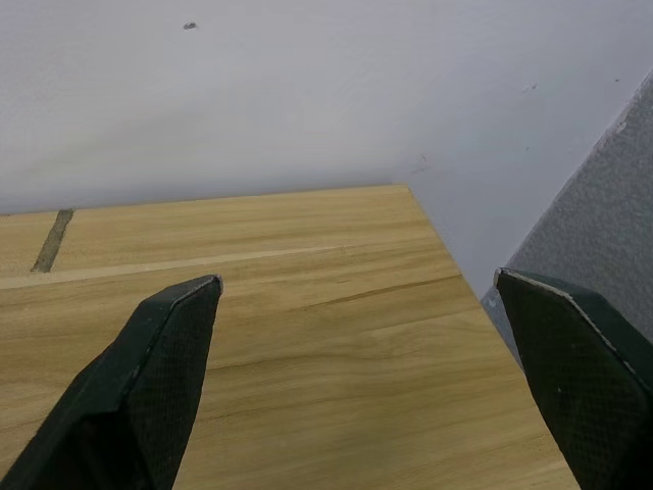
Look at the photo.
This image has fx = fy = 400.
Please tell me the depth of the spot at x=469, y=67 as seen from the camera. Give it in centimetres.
33.3
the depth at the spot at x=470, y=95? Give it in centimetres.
35.5
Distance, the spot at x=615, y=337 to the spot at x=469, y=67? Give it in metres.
0.324
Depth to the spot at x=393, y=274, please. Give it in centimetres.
25.1
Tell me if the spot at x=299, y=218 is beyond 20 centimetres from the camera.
yes
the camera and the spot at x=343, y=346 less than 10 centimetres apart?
no
